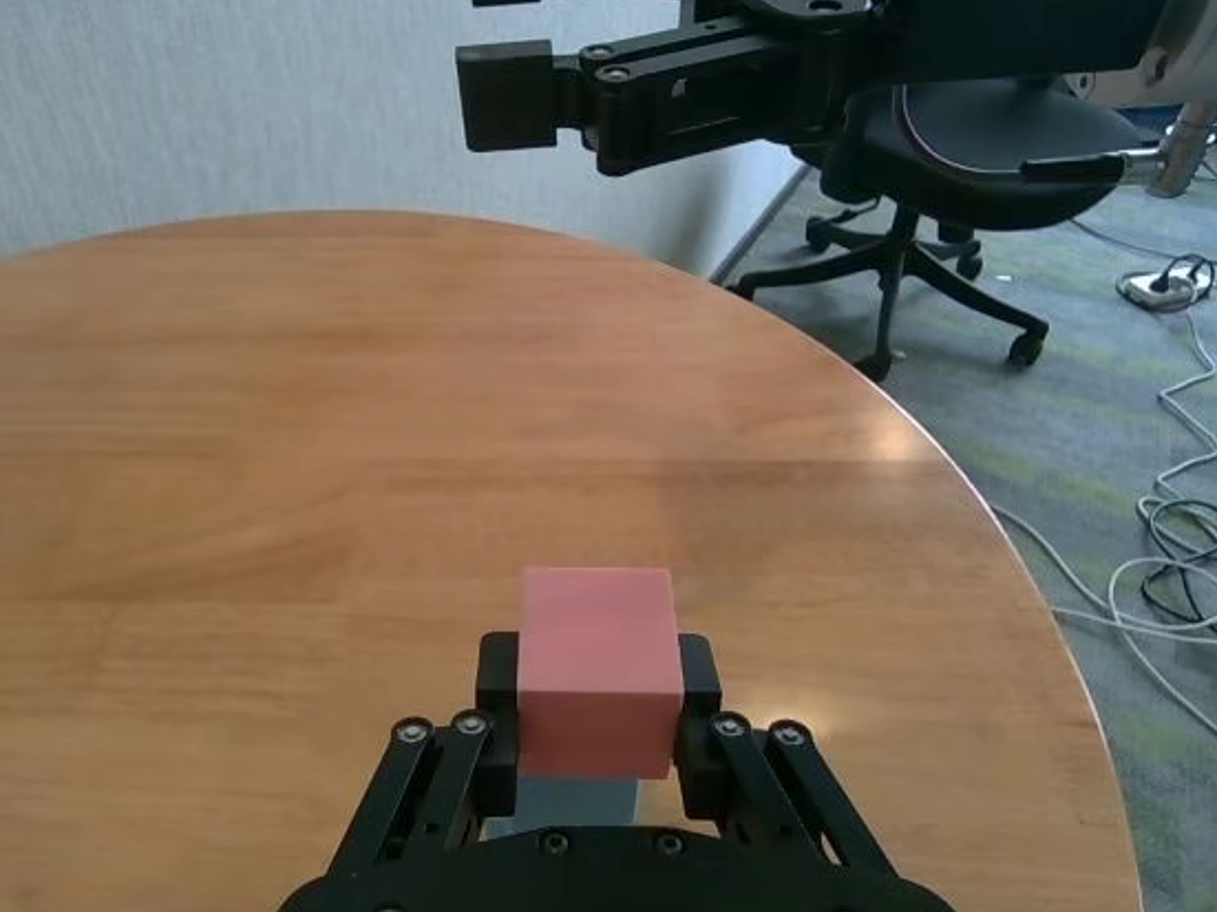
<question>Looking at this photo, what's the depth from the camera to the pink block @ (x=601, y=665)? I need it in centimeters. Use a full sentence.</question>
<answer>Along the camera's viewing axis, the pink block @ (x=601, y=665) is 16.1 cm out.</answer>
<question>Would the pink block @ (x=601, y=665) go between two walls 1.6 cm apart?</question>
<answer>Nope.</answer>
